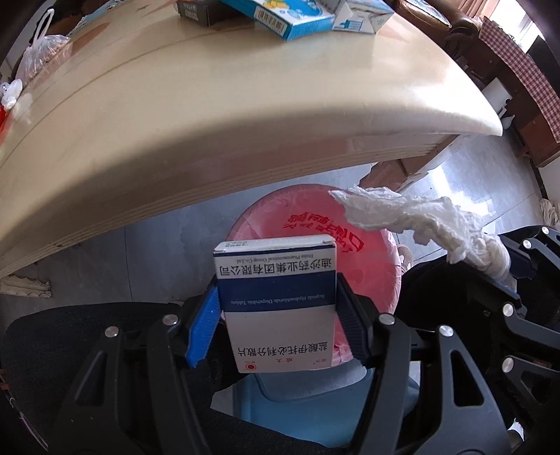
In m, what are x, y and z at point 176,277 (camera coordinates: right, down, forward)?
(-0.276, 0.138, 0.515)

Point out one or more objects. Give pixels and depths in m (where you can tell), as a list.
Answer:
- pink bag (308, 224): 0.414 m
- tissue (413, 217)

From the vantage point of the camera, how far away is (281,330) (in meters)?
0.11

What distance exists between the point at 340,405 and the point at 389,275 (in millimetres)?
229

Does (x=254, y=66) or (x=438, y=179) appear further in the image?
(x=438, y=179)

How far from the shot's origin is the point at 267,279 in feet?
0.33

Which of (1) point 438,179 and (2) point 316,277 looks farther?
(1) point 438,179

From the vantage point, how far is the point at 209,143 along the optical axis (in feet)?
0.33

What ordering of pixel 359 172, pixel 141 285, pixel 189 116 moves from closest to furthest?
pixel 189 116 < pixel 141 285 < pixel 359 172

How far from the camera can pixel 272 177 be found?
0.20m

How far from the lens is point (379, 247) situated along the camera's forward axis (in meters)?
0.31

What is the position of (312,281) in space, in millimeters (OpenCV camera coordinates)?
(16, 28, 102)

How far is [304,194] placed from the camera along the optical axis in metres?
0.30

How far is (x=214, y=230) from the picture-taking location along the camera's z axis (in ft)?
1.82

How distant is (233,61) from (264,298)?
145mm

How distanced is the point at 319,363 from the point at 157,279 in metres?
0.54

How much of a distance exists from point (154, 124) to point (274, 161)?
0.295 ft

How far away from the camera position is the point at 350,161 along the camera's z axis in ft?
0.68
